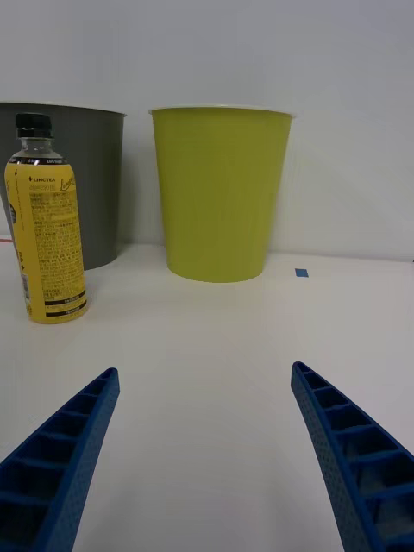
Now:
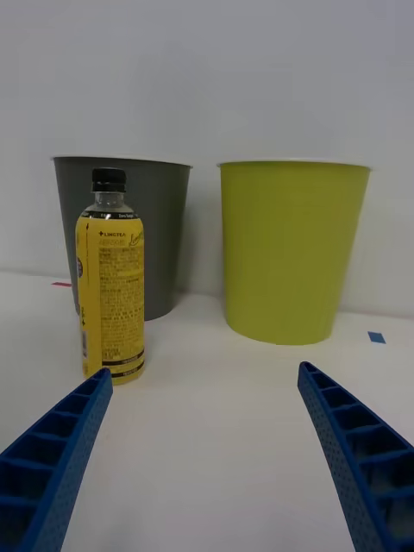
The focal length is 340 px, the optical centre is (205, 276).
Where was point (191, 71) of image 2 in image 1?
[119, 9]
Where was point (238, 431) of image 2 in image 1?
[170, 350]
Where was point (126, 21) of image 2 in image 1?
out of view
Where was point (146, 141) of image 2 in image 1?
[77, 87]
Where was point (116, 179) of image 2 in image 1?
[41, 125]
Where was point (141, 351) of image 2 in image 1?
[82, 292]
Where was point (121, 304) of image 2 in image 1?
[57, 247]
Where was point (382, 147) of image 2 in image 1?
[307, 95]
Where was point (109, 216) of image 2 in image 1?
[37, 161]
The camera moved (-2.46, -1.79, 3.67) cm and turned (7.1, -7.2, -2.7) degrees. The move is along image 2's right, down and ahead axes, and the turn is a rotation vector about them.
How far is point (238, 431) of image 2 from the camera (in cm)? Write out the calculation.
Match in image 1: (170, 350)
Lens distortion: small
With the camera's turn undone = (170, 350) rotated by (-7.1, 7.2, 2.7) degrees = (208, 394)
Parallax in y = 394 − 431 = -37 px
Pixels from centre = 394 − 276 = 118 px
Depth = (focal length × move down − pixels from centre × move ahead) ÷ parallax = (340 × (-1.79) − 118 × 3.67) ÷ (-37) = (-608.6 − 433.06) ÷ (-37) = -1041.66 ÷ (-37) = 28.2 cm
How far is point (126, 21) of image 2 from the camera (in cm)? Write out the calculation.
Match in image 1: out of view, so can't triangulate
Depth by eye ≈ 54.6 cm
